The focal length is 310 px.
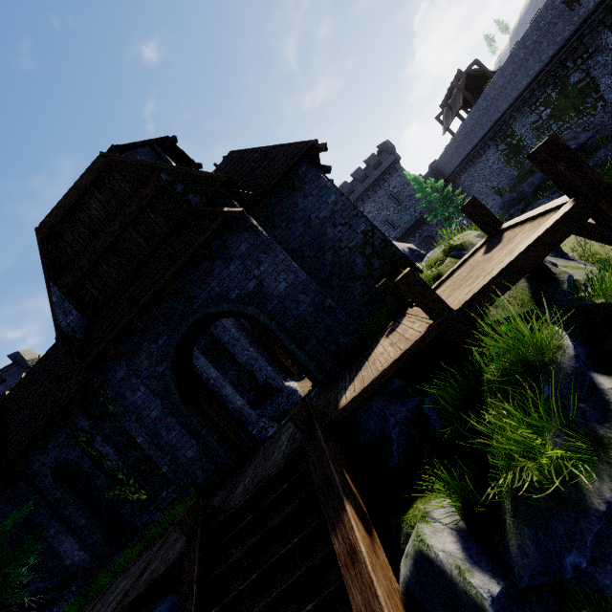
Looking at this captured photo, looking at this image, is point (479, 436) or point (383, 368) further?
point (383, 368)

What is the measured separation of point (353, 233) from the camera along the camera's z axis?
10.8 metres

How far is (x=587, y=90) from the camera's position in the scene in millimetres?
21438

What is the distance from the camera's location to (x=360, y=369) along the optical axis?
6664mm

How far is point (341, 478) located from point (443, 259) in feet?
24.4

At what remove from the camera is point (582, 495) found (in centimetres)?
275

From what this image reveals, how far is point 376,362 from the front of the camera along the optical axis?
6098mm

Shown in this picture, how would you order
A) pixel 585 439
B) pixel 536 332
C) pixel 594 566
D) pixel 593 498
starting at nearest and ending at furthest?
pixel 594 566, pixel 593 498, pixel 585 439, pixel 536 332

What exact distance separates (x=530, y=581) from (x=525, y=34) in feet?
103

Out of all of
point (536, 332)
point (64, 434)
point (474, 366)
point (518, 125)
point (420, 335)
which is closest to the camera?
point (536, 332)

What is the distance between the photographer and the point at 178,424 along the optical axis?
28.1ft

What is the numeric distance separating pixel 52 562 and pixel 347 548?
16228mm

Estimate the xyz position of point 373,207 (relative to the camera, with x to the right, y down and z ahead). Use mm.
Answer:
(9274, -13483, 42094)

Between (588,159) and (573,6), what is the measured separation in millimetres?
8927

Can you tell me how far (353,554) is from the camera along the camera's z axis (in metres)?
3.55

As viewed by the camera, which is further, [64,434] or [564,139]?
[564,139]

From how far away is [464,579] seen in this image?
2836 mm

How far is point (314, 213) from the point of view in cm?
1095

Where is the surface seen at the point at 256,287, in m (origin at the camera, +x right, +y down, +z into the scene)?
(-1.32, -0.50, 8.20)

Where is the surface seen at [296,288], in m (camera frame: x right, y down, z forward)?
(-0.24, -0.46, 8.02)

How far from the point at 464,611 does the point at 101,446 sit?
532 inches

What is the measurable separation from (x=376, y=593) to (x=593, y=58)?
3052 centimetres

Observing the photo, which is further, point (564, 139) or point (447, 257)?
point (564, 139)
